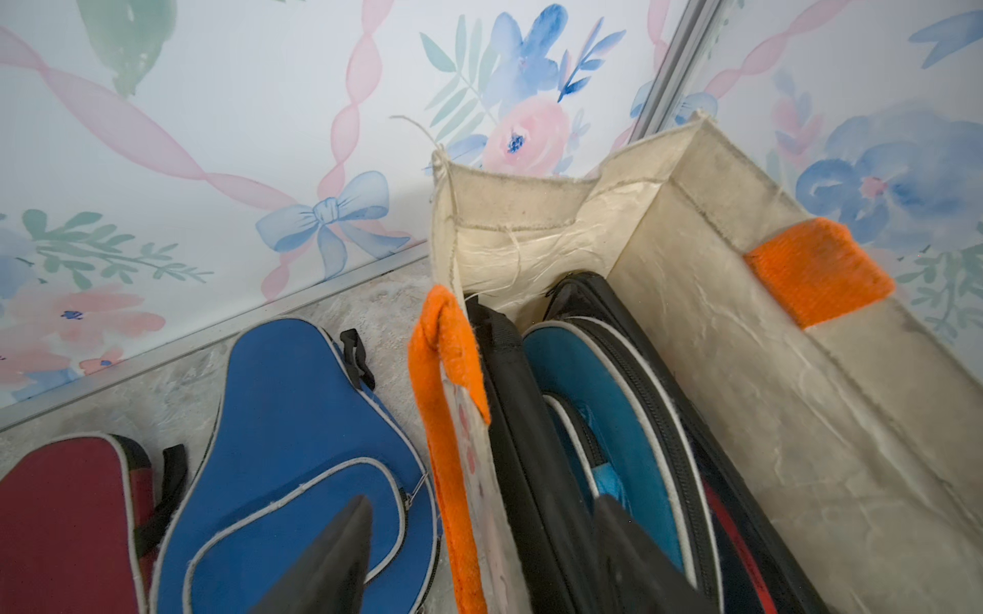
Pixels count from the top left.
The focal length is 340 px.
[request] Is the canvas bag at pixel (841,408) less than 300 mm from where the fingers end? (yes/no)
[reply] yes
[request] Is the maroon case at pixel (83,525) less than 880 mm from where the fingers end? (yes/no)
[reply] yes
